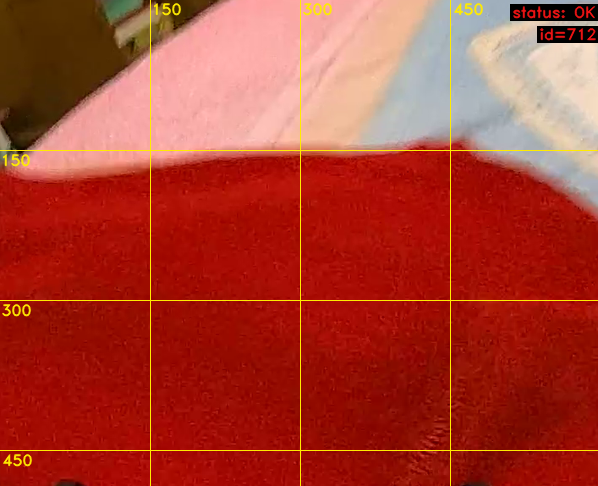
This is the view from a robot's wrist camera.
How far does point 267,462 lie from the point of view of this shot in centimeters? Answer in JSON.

{"answer_cm": 16.6}

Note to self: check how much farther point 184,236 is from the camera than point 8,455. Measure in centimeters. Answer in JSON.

{"answer_cm": 6.4}

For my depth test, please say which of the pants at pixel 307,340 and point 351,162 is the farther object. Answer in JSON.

{"answer": "point 351,162"}

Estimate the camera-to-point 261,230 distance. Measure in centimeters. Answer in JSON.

{"answer_cm": 23.6}

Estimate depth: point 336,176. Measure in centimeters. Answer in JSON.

{"answer_cm": 25.7}

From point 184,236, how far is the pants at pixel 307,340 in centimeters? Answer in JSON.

{"answer_cm": 8.5}

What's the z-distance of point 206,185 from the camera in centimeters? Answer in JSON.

{"answer_cm": 27.5}

